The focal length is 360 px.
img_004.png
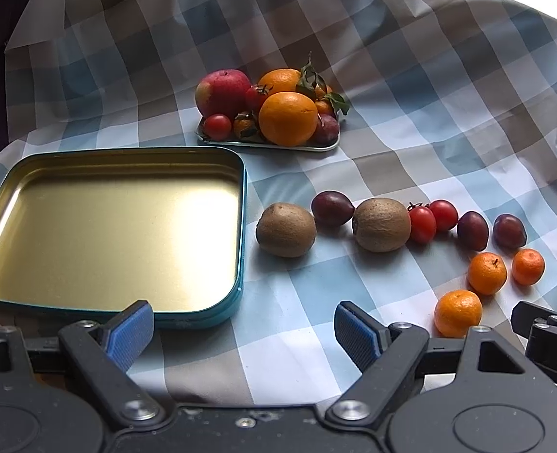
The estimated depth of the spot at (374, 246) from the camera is 333 millimetres.
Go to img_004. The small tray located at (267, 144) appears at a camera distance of 441 millimetres.
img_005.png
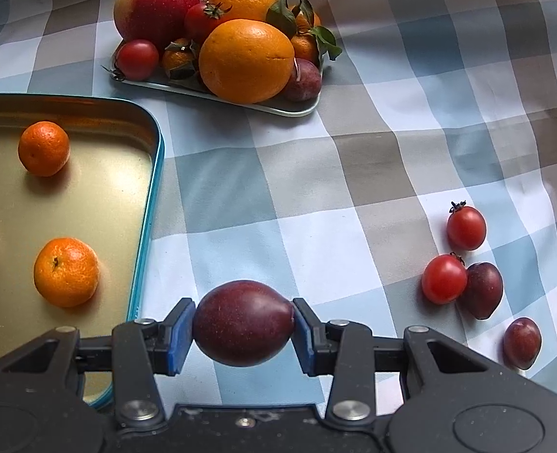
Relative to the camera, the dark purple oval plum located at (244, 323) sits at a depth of 124 millimetres.
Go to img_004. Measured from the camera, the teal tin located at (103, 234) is 354 millimetres away.
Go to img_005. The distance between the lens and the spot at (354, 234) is 263 millimetres.
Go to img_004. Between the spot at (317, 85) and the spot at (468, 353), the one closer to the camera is the spot at (468, 353).
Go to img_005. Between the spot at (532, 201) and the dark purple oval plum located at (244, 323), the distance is 356 millimetres.
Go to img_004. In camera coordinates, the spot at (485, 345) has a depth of 87 millimetres.
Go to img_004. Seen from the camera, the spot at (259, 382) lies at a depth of 256 millimetres.
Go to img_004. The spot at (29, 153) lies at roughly 446 millimetres from the camera.
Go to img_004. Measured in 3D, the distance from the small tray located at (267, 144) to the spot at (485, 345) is 386 millimetres.
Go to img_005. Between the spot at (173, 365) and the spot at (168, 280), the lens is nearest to the spot at (173, 365).
